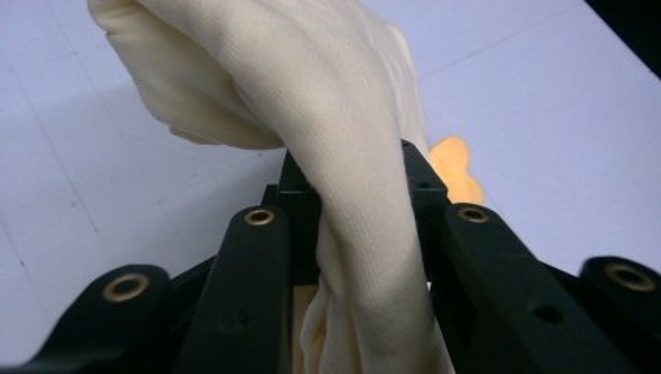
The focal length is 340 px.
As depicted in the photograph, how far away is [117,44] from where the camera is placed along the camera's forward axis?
88mm

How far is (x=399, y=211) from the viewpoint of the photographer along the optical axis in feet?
0.259

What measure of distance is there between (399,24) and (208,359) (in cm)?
28.0

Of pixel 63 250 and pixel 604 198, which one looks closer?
pixel 63 250

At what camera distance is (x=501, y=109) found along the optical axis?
263mm

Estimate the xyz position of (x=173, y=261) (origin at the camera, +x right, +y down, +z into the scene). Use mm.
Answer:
(-75, 36, 163)

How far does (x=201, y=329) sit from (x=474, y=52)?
30.1cm

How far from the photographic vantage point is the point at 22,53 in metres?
0.181

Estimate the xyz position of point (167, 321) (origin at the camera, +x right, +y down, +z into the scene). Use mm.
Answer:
(-29, 24, 61)

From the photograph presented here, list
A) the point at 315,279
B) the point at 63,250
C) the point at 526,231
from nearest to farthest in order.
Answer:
the point at 315,279, the point at 63,250, the point at 526,231

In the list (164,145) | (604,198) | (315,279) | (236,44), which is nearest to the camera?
(236,44)

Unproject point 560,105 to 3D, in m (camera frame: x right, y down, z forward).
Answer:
(0.197, -0.069, 0.285)

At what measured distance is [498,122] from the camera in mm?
257

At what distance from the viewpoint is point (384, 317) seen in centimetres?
7.6

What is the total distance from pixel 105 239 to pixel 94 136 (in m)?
0.056

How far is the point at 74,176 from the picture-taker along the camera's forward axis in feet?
0.542

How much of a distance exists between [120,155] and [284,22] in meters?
0.142

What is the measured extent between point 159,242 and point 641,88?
439mm

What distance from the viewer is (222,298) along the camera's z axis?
0.056 m

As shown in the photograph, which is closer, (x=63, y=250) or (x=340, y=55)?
(x=340, y=55)

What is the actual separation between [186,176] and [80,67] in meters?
0.088

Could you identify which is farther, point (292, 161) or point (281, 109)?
point (292, 161)

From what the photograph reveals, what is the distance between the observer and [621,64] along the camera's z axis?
334 mm
